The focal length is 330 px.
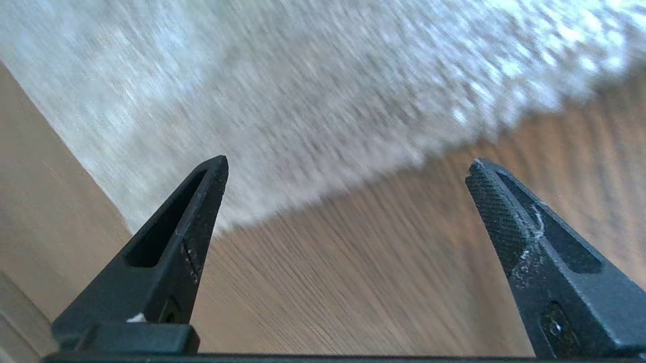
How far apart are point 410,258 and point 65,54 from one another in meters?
0.243

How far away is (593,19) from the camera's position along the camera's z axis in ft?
0.303

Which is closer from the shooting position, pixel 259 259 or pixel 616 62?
pixel 616 62

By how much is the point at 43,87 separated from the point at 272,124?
19.1cm

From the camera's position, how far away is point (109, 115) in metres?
0.211

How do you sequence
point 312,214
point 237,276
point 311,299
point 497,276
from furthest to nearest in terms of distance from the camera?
point 237,276 → point 311,299 → point 312,214 → point 497,276

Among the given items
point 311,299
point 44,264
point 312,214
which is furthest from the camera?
point 44,264

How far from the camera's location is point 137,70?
180 millimetres

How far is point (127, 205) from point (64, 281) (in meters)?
0.265

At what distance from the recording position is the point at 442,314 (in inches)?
7.07

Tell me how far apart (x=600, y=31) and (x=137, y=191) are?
10.67 inches

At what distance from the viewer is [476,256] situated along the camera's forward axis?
6.07 inches

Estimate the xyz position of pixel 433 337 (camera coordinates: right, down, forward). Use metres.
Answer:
(0.064, 0.089, 0.190)

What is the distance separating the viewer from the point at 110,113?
0.209 m

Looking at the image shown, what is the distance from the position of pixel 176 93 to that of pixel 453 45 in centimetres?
14.0

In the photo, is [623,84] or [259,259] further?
[259,259]

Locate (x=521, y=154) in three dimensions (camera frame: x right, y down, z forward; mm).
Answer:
(77, -12, 125)

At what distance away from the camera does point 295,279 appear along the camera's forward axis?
0.221 m

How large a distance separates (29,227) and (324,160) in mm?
425

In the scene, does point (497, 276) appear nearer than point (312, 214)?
Yes

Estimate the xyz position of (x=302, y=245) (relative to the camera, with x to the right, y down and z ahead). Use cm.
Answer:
(-1.4, 3.7, 20.2)

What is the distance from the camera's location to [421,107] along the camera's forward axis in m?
0.125

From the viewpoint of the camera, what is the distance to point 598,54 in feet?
0.321
